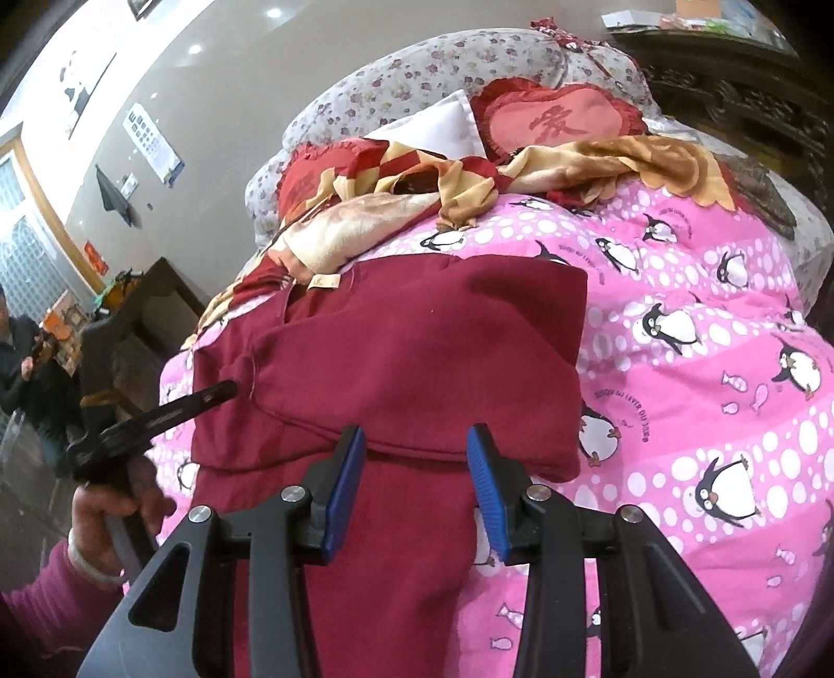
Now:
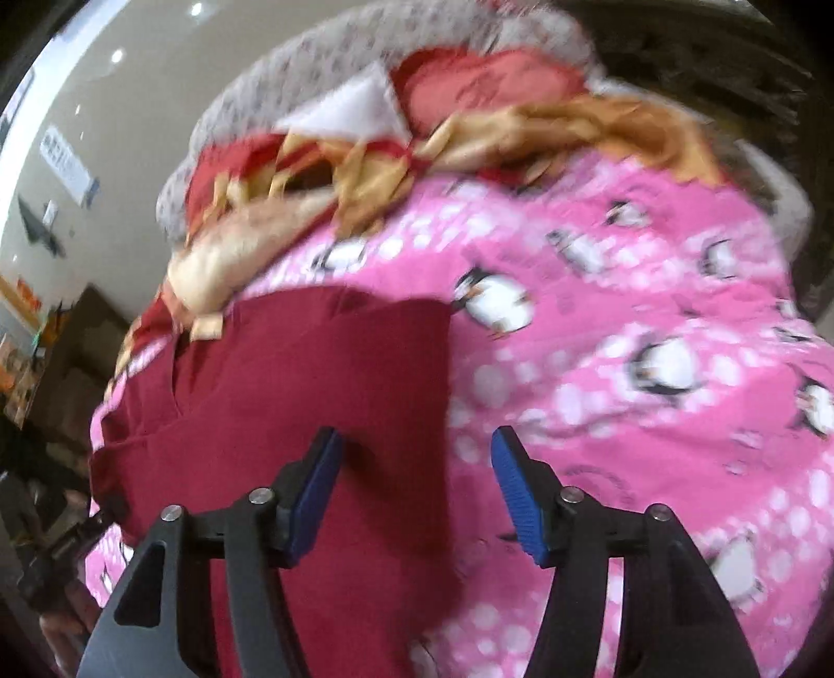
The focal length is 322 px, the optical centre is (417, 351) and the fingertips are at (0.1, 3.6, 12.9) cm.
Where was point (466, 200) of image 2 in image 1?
[538, 210]
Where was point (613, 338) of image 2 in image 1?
[636, 304]
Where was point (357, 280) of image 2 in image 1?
[460, 253]
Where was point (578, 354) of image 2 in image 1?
[610, 312]
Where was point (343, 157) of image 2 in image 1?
[446, 169]
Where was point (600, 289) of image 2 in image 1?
[633, 279]
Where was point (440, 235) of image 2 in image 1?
[519, 230]
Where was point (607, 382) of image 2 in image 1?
[629, 330]
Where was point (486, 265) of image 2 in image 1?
[551, 250]
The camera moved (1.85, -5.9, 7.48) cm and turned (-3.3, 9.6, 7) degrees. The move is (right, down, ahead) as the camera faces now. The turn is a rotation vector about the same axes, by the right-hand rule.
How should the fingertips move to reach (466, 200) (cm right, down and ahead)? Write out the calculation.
Same point in image 1: (538, 210)
Lens distortion: too large to triangulate
Depth ≈ 23.1 cm
Right of the camera ≈ 3.8 cm
Down from the camera ≈ -11.8 cm
From the fingertips = (right, down, depth) - fingertips = (3.8, -11.8, 23.1) - (0.1, 3.6, 12.9) = (3.7, -15.4, 10.2) cm
Between the fingers? no
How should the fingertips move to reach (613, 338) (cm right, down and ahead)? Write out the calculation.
Same point in image 1: (636, 304)
Lens distortion: too large to triangulate
Depth ≈ 15.0 cm
Right of the camera ≈ 10.6 cm
Down from the camera ≈ -0.7 cm
From the fingertips = (right, down, depth) - fingertips = (10.6, -0.7, 15.0) - (0.1, 3.6, 12.9) = (10.5, -4.3, 2.1) cm
Between the fingers? no
